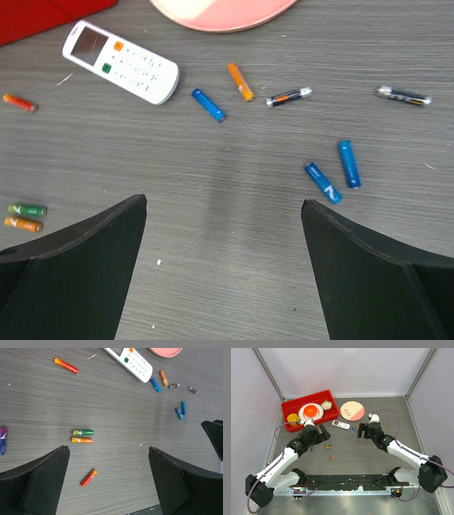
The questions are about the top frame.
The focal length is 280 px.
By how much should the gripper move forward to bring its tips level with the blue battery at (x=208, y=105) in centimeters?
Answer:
14.4
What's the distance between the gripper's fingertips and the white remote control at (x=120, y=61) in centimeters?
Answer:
21.7
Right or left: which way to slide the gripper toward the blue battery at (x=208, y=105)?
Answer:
left
